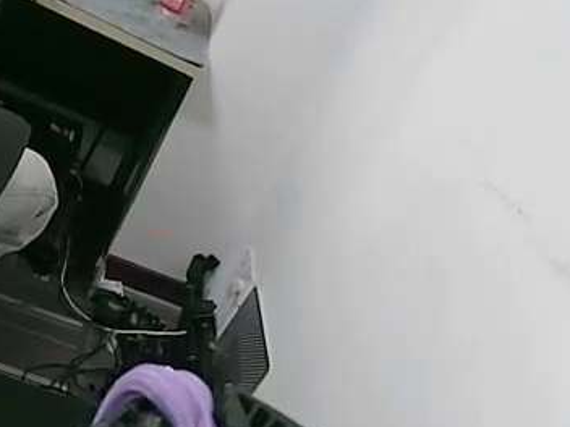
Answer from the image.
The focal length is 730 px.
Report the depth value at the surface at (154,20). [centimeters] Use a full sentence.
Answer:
The surface at (154,20) appears at a camera distance of 190.5 centimeters.
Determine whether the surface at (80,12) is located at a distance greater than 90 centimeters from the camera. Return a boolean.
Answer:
true
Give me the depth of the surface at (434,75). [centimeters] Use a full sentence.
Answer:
The surface at (434,75) has a depth from the camera of 139.3 centimeters.
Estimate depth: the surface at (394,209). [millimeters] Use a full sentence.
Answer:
The distance between the lens and the surface at (394,209) is 1345 millimeters.
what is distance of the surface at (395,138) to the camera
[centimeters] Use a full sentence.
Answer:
The camera is separated from the surface at (395,138) by 145.9 centimeters.
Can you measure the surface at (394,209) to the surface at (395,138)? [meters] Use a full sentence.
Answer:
The distance from the surface at (394,209) to the surface at (395,138) is 0.180 meters.
